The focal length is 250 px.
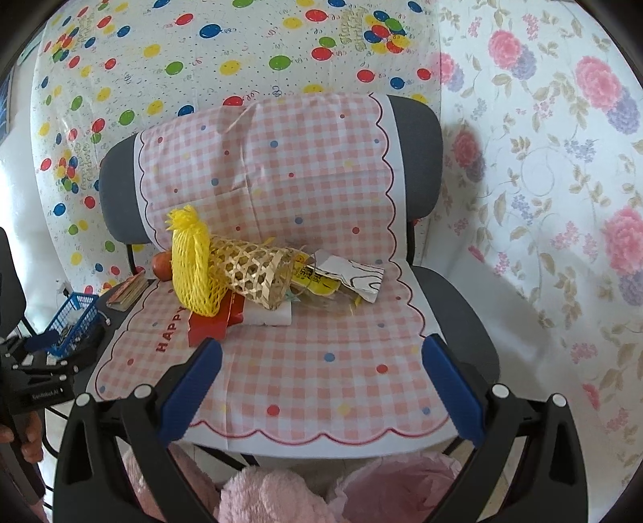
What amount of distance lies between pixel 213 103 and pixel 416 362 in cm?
67.2

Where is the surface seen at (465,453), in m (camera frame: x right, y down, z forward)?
(0.437, 0.547, 0.495)

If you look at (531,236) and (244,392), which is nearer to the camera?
(244,392)

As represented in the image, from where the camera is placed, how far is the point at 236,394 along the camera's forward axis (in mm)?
268

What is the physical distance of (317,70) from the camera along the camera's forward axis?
1.507 ft

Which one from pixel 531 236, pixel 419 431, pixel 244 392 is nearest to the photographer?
pixel 419 431

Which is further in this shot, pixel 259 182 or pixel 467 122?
pixel 467 122

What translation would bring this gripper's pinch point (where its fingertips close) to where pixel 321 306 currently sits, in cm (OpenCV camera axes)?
(0.0, 1.9, 26.2)

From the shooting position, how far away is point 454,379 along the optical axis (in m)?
0.079

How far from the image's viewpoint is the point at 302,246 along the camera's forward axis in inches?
20.22

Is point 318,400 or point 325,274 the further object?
point 325,274

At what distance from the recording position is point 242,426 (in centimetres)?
24.4

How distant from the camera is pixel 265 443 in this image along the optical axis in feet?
0.766

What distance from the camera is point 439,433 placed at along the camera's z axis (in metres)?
0.225

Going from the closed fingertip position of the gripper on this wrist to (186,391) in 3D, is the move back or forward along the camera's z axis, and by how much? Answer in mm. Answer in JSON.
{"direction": "back", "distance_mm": 56}

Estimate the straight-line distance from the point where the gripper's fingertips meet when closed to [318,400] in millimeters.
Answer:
182

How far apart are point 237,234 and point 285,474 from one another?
0.446 m

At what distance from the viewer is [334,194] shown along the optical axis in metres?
0.459

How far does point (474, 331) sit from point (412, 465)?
0.895ft

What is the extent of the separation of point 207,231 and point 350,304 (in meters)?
0.249

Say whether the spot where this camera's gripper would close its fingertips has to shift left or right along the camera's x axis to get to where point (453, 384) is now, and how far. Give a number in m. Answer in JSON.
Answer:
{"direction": "right", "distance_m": 0.051}

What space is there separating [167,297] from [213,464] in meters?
0.516

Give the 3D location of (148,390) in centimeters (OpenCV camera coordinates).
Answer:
(-6.0, 4.1, 6.4)

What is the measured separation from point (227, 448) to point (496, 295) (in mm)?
658

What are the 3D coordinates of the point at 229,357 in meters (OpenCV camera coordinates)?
(-0.125, 0.118, 0.310)

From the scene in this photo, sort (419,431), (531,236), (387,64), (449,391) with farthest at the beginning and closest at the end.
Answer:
1. (387,64)
2. (531,236)
3. (419,431)
4. (449,391)

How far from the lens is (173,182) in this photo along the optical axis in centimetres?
42.7
